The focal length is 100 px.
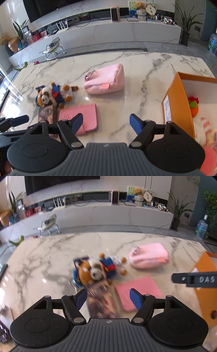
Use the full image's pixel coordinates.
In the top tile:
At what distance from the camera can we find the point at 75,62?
42.8cm

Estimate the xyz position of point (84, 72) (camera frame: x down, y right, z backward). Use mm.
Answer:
(-72, -87, -374)

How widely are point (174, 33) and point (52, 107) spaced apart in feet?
5.47

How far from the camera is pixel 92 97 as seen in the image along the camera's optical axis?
29.4 centimetres

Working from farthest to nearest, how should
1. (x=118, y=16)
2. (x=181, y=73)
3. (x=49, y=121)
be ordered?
(x=118, y=16)
(x=49, y=121)
(x=181, y=73)

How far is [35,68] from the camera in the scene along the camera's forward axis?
0.48 m

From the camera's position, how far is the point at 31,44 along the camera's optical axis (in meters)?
1.35

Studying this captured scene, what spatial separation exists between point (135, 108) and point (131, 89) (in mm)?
64

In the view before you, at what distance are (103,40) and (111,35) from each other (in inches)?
5.42

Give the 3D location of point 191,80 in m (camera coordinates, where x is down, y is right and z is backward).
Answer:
(-0.022, 0.180, -0.160)

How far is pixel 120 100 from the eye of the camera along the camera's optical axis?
276 mm

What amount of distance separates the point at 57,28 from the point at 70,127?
5.927 feet

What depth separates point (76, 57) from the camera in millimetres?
451

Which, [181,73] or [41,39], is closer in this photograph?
[181,73]

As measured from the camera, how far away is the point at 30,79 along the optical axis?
0.42m

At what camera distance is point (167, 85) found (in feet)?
0.93

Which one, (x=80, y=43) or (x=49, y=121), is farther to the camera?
(x=80, y=43)
